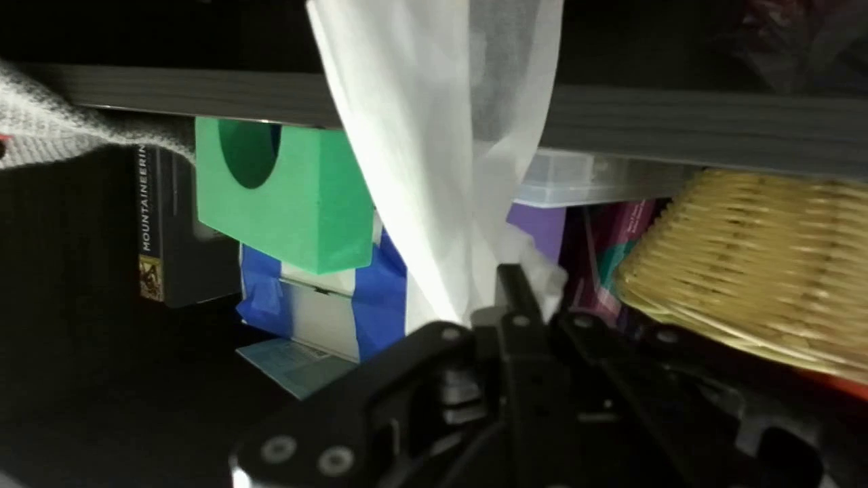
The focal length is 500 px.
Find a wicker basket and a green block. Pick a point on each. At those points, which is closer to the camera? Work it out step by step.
Wicker basket: pixel (742, 270), depth: about 18.4 cm
Green block: pixel (285, 200), depth: about 26.9 cm
Depths: 18.4 < 26.9
Closer to the camera: wicker basket
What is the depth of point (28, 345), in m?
0.53
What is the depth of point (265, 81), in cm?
24.9
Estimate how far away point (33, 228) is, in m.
0.52
